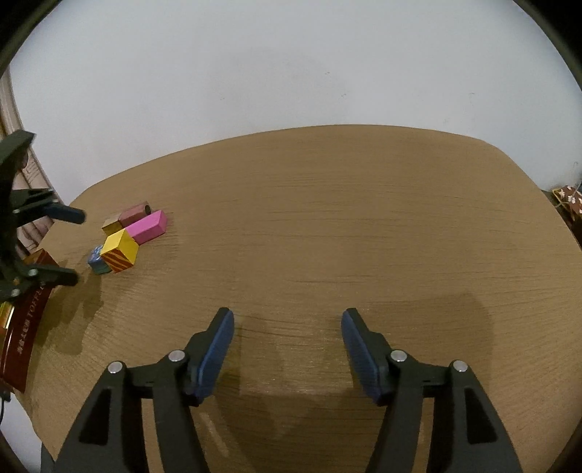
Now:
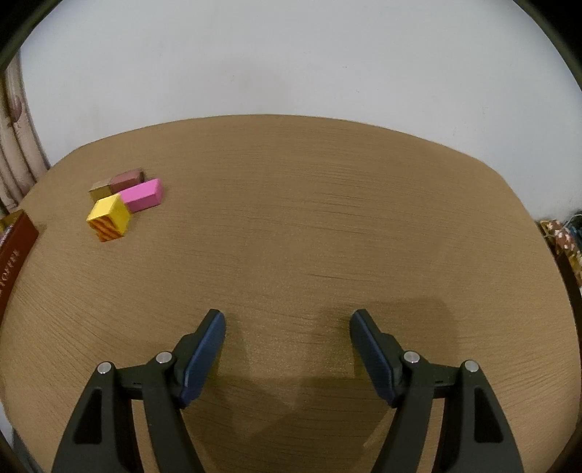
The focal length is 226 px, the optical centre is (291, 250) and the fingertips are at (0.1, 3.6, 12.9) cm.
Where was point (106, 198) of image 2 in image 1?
[117, 232]
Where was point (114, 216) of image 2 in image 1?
[124, 249]
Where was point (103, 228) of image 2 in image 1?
[114, 260]
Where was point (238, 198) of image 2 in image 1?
[234, 217]
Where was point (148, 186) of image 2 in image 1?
[153, 217]
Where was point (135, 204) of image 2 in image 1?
[142, 235]
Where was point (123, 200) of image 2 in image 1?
[131, 233]
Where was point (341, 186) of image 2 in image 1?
[329, 192]
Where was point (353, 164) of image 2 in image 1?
[342, 168]
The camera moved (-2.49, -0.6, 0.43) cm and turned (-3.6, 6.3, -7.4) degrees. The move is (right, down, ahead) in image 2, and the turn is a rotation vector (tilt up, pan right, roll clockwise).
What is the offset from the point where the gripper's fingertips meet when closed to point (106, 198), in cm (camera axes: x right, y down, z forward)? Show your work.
In image 1: (117, 232)
Lens distortion: too large to triangulate
Depth ~ 16.3 cm
Right of the camera ~ -18.2 cm
Down from the camera ~ -5.1 cm
From the fingertips = (right, down, depth) - fingertips = (-18.2, -5.1, 16.3) - (0.1, 3.6, 12.9) = (-18.3, -8.7, 3.4) cm
Between the fingers? no
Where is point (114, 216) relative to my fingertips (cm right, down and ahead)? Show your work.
In image 1: (124, 249)
Lens distortion: large, but it mostly cancels out here
With the camera's turn undone = (124, 249) rotated by (3.6, -6.3, 7.4) degrees = (84, 209)
Parallax in x = 84 - 114 = -30 px
Pixels from centre = 84 - 291 = -207 px
Depth = (focal length * move right - pixels from centre * move ahead) / parallax = (226 * (-2.49) - (-207) * 0.43) / (-30) = (-562.74 - (-89.01)) / (-30) = -473.73 / (-30) = 15.8 cm
Right of the camera ~ -16.1 cm
Down from the camera ~ -3.0 cm
From the fingertips = (right, down, depth) - fingertips = (-16.1, -3.0, 15.8) - (0.1, 3.6, 12.9) = (-16.2, -6.6, 2.9) cm
Between the fingers? no
